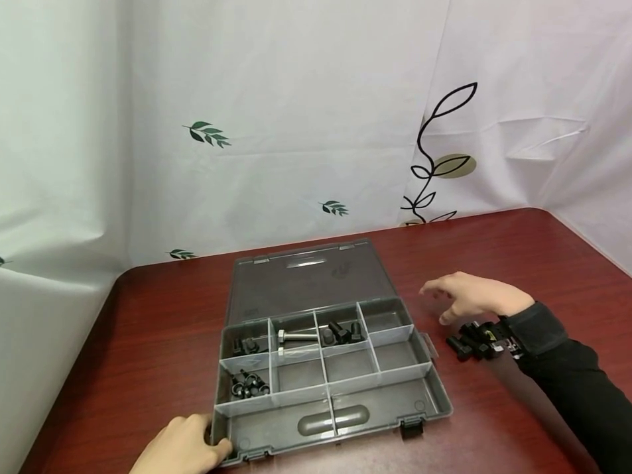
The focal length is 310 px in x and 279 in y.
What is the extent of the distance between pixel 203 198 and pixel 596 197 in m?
0.770

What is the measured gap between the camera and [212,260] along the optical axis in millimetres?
692

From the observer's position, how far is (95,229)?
49.7cm

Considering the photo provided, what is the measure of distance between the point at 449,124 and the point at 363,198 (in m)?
0.219

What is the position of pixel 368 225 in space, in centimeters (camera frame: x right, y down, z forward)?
(12.2, -2.9, 70.0)

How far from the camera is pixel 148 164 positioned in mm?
524

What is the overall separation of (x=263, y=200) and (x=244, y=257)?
0.150 metres

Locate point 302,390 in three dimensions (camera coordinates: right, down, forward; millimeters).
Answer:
(-18, 235, 422)

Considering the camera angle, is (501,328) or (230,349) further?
(230,349)

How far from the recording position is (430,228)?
0.720 meters

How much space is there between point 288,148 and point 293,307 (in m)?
0.427

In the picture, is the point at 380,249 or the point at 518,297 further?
the point at 380,249

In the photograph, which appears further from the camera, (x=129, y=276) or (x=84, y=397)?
(x=129, y=276)

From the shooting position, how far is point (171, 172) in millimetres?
541

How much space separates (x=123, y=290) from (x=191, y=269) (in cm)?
13.5

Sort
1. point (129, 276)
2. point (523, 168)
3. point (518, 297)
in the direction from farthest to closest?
1. point (129, 276)
2. point (523, 168)
3. point (518, 297)

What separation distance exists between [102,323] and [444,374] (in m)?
0.607

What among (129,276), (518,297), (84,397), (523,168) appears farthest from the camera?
(129,276)

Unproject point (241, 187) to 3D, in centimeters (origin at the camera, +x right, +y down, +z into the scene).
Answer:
(-13.6, -10.3, 57.8)

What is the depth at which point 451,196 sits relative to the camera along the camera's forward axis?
662 mm

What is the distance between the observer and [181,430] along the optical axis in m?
0.360

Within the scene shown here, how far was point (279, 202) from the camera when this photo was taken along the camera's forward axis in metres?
0.617

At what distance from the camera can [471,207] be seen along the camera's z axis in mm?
688
